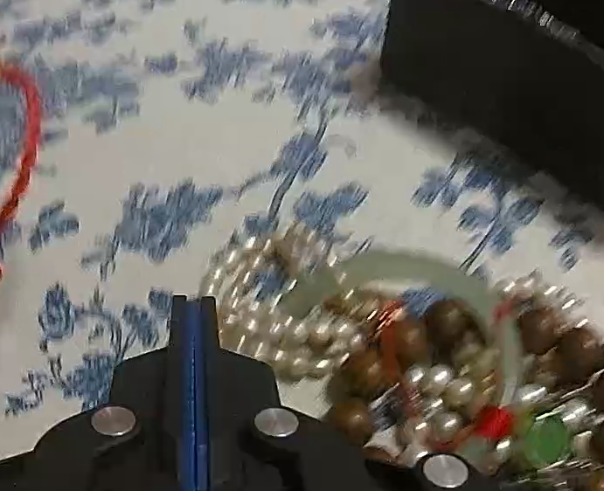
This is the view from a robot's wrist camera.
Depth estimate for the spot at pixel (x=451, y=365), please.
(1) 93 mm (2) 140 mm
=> (2)
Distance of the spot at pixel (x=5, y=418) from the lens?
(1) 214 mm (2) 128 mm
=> (2)
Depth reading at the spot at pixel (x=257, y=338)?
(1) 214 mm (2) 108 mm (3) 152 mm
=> (3)
